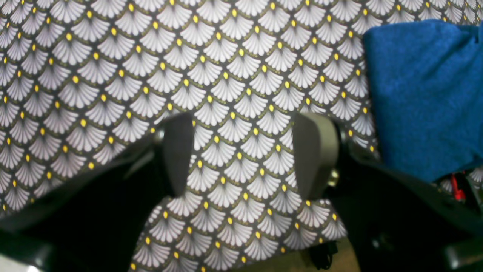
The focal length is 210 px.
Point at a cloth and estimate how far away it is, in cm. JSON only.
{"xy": [425, 54], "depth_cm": 19.7}
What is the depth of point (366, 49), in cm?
20.9
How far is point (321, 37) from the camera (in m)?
0.21
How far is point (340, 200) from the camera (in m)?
0.08
